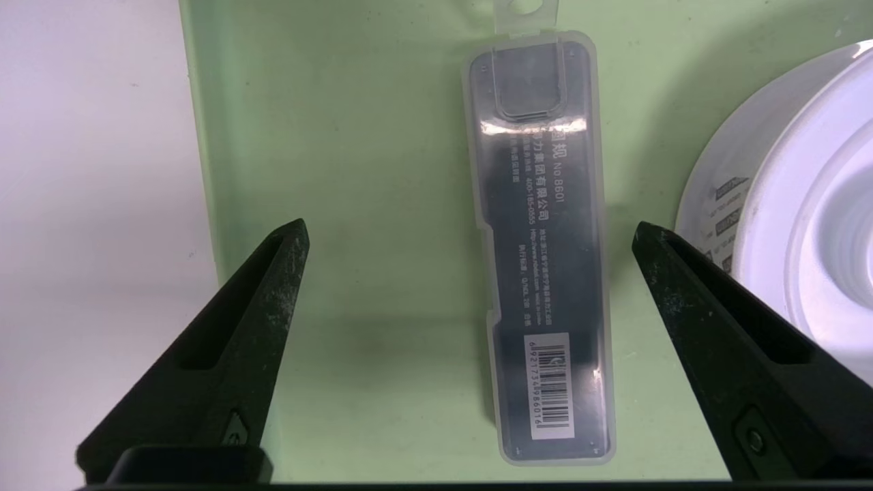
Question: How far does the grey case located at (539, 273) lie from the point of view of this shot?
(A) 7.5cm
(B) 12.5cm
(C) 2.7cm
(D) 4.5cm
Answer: B

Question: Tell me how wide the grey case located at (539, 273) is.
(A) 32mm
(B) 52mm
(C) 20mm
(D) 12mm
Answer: A

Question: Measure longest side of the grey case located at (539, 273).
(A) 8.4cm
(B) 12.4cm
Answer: B

